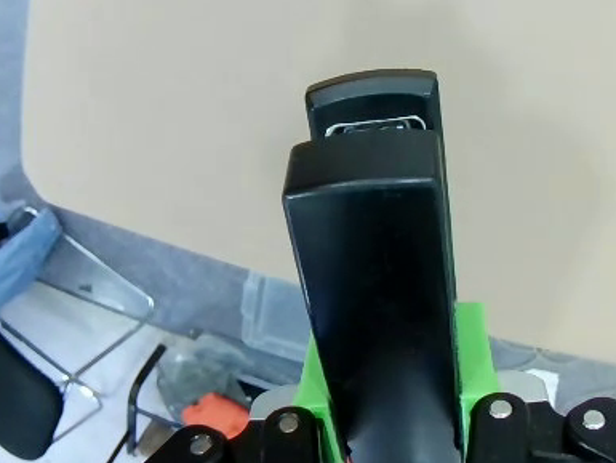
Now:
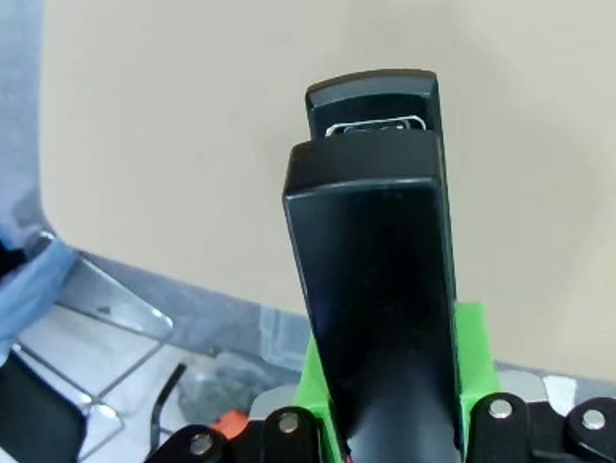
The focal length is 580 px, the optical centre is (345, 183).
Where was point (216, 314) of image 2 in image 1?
[198, 296]
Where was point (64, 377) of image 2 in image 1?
[42, 354]
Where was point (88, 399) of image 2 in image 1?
[66, 377]
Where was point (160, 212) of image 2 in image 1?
[142, 170]
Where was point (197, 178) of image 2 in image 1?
[181, 135]
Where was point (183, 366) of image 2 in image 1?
[163, 346]
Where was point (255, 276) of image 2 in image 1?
[235, 239]
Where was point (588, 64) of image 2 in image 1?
[582, 31]
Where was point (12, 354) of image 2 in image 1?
out of view
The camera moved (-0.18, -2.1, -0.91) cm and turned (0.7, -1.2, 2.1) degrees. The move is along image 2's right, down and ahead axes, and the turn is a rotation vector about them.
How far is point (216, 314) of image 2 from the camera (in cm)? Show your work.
In image 1: (198, 296)
Lens distortion: small
Without the rotation = (198, 296) rotated by (-0.7, 1.2, -2.1) degrees = (215, 308)
Disparity in y = 308 - 314 = -6 px, too small to triangulate
Depth by eye ≈ 159.1 cm
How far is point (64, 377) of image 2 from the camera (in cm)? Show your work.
In image 1: (42, 354)
Lens distortion: too large to triangulate
Depth by eye ≈ 187.3 cm
